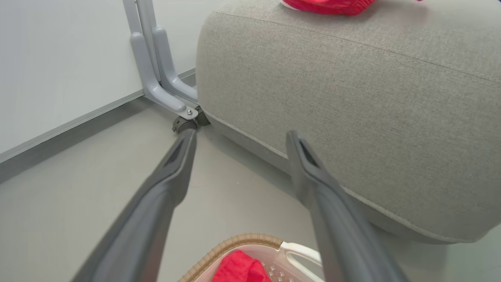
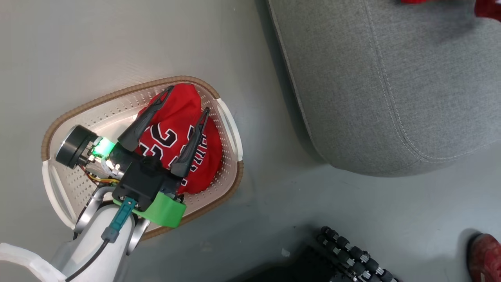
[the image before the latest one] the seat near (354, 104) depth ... 0.297 m
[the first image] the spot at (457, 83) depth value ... 0.244 m
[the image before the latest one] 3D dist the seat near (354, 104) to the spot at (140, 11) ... 0.553 m
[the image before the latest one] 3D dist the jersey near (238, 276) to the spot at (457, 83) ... 0.313 m
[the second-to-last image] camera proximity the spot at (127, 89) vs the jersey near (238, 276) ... The jersey near (238, 276)
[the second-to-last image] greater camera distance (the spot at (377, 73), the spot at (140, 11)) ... The spot at (140, 11)
